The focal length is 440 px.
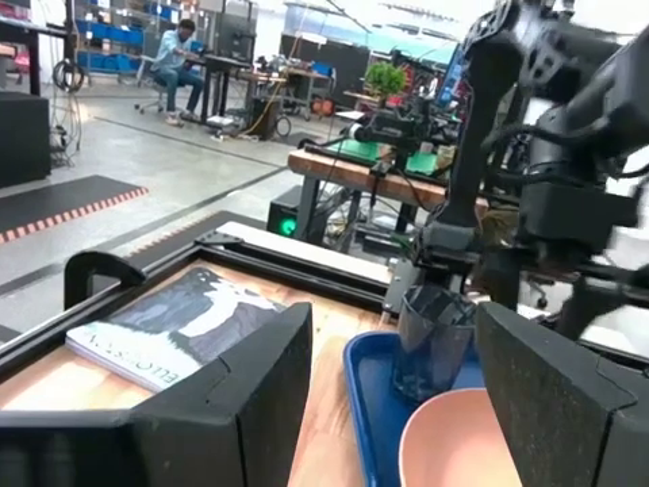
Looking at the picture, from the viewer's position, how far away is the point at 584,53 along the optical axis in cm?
31.1

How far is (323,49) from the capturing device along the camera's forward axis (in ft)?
15.785

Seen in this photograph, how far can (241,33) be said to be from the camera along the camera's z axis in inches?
190.67

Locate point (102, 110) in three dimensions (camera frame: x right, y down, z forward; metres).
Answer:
(-2.469, -1.486, 5.093)

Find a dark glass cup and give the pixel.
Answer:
(434, 344)

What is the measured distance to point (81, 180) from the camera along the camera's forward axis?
3.074 metres

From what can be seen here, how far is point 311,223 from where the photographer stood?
1.817 m

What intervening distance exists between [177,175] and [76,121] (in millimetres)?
1247

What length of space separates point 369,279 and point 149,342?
34.3 centimetres

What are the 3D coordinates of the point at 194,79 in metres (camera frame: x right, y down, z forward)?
(-1.415, -1.797, 4.928)

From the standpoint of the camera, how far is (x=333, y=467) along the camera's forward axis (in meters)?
0.381

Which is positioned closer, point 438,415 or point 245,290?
point 438,415

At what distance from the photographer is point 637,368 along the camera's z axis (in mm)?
581

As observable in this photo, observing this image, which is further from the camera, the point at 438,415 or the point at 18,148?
the point at 18,148

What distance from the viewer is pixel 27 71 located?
132.90 inches

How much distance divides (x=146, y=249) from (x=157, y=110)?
3610 mm

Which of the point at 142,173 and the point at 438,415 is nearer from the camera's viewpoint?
the point at 438,415

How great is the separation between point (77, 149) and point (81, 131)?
2.043ft
